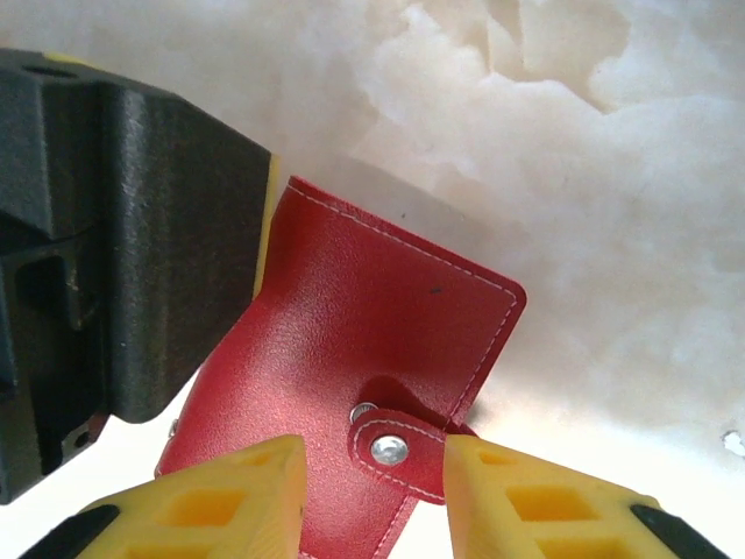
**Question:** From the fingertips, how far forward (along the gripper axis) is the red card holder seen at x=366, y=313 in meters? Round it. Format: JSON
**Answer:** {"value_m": 0.04}

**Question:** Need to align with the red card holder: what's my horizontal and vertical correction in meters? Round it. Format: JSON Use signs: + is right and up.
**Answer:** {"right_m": 0.00, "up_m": 0.01}

